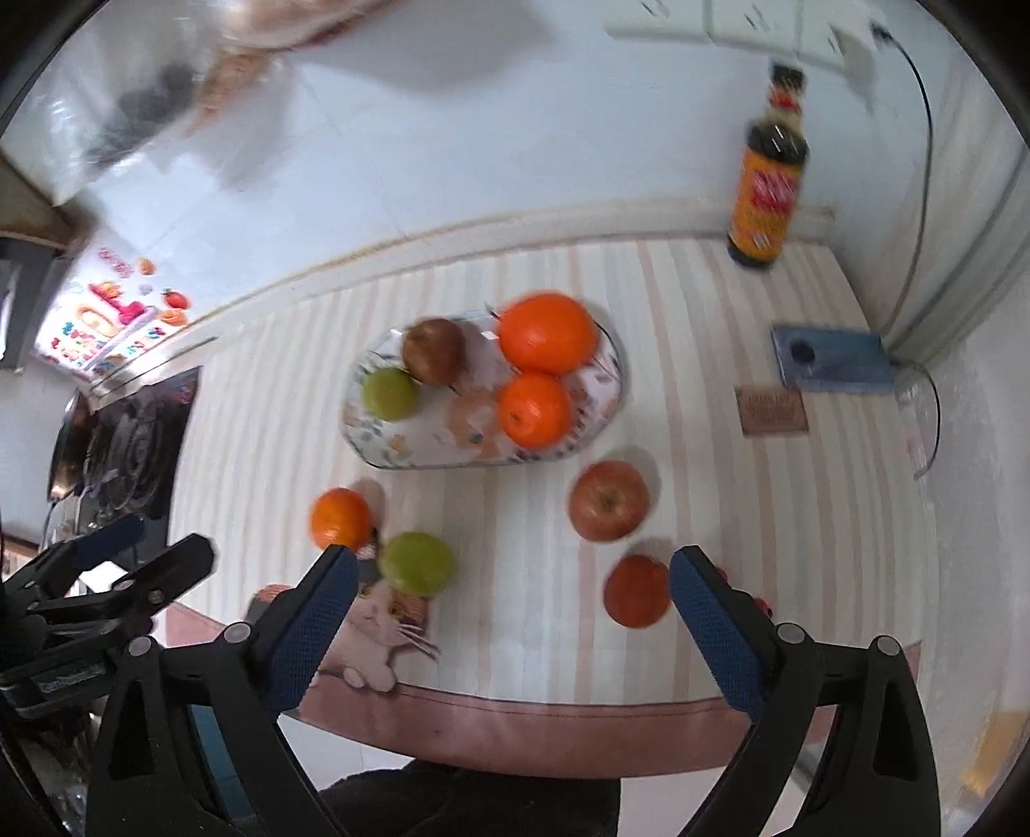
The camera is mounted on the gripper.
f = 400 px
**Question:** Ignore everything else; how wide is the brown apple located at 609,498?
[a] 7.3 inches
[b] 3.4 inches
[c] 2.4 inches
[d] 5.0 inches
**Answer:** c

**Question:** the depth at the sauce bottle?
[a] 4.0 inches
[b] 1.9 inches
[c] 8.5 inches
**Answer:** c

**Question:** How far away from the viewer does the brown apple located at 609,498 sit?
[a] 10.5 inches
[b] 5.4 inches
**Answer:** a

